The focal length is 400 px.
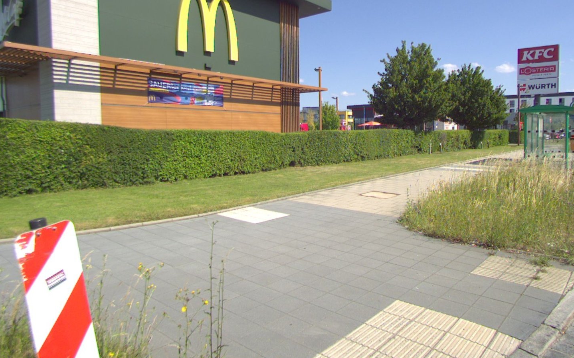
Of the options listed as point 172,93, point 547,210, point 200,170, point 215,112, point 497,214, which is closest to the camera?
point 497,214

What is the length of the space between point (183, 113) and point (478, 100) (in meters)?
22.2

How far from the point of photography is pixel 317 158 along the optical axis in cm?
1593

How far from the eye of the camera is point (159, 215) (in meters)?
7.08

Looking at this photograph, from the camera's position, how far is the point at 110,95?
52.2ft

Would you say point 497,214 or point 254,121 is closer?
point 497,214

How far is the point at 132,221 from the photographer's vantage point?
6753 millimetres

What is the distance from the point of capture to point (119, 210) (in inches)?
294

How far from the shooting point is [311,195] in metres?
9.44

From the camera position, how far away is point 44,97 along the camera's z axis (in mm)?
15186

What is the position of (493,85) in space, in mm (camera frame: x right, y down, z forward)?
(15846, -6877, 29029)

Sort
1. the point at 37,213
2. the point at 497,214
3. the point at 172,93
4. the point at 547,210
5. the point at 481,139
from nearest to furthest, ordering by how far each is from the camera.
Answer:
the point at 497,214, the point at 547,210, the point at 37,213, the point at 172,93, the point at 481,139

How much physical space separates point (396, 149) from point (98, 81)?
1424cm

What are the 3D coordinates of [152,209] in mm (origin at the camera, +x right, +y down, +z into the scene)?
(-2471, 531, 7558)

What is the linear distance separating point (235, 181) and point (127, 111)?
7.59 meters

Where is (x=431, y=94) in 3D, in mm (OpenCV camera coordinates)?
(8115, -4546, 21497)

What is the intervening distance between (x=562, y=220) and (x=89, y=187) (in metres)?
10.2

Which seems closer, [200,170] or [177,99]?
[200,170]

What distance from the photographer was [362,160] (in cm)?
1788

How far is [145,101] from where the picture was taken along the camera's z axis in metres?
16.9

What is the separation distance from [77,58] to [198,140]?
649 centimetres

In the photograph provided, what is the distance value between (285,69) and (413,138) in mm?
8336

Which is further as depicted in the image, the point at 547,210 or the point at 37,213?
the point at 37,213
